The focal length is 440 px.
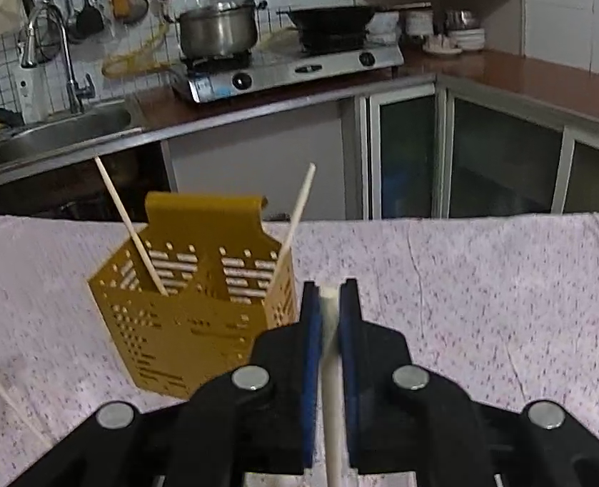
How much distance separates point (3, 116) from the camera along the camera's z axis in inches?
48.16

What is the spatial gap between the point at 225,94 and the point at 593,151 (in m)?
1.007

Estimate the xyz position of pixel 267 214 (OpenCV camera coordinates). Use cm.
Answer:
(-10.2, -9.1, 139.4)

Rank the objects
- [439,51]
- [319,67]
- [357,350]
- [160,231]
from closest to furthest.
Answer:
[357,350] < [160,231] < [319,67] < [439,51]

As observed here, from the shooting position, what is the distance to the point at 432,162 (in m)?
1.541

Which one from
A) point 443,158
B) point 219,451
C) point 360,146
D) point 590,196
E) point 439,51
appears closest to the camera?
point 219,451

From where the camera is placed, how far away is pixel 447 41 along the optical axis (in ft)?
5.376

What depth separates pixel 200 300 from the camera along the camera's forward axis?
305 mm

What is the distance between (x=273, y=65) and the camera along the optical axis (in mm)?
1198

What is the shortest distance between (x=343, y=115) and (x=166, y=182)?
1.926 feet

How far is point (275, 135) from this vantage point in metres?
1.268

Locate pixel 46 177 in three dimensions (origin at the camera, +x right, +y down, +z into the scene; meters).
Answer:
(-0.684, -0.153, 1.036)

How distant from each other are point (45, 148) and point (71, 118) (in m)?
0.268

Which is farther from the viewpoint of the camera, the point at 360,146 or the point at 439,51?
the point at 439,51

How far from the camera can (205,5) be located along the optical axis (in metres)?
1.126

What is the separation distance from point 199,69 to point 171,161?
0.323m

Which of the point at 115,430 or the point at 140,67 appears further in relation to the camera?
the point at 140,67

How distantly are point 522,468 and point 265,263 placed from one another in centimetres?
31.3

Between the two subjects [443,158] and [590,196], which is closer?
[590,196]

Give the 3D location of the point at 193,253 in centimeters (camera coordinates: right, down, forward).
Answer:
(-9.3, 1.0, 38.2)

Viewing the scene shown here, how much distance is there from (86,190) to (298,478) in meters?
1.040

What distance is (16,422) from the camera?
34.6cm

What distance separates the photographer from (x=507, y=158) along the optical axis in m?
1.272
